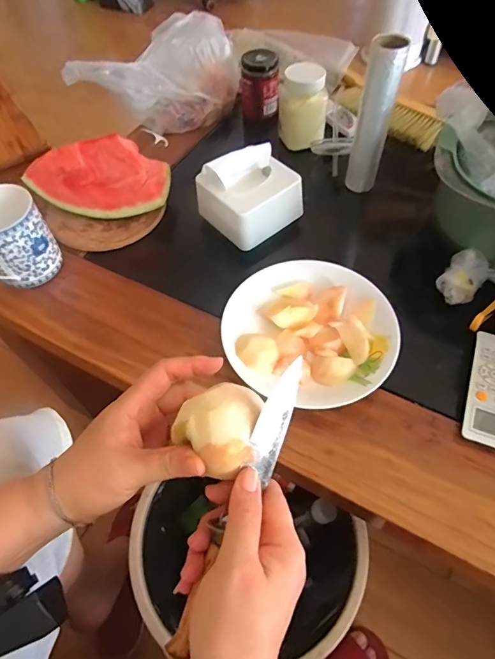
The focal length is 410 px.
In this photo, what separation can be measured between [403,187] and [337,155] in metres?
0.138

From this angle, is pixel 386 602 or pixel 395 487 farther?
pixel 386 602

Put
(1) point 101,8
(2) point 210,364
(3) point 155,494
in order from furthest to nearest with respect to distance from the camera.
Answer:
(1) point 101,8 → (3) point 155,494 → (2) point 210,364

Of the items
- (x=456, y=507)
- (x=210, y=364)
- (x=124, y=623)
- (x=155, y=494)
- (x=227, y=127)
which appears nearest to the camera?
(x=210, y=364)

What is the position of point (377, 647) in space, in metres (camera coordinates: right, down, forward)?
(0.203, 0.495, 0.645)

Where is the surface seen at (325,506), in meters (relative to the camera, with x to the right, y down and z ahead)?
(0.104, 0.237, 0.556)

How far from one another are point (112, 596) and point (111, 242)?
0.523 m

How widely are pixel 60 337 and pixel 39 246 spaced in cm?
12.1

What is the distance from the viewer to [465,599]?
0.684 m

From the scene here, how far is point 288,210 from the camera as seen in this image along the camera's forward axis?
574mm

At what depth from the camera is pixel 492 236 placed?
20.02 inches

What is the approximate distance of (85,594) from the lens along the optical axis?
588 mm

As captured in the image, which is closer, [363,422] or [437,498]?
[437,498]

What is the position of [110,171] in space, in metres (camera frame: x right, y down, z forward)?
(-0.189, -0.218, 0.572)

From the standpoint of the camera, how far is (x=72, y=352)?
0.512 meters

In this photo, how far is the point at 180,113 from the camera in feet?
2.489

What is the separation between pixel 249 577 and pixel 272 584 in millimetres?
15

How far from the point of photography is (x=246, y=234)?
1.814ft

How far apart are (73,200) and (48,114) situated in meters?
1.241

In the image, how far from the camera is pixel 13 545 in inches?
10.36

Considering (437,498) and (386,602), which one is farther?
(386,602)

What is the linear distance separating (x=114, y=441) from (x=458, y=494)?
0.332m

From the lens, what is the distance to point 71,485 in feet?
0.863
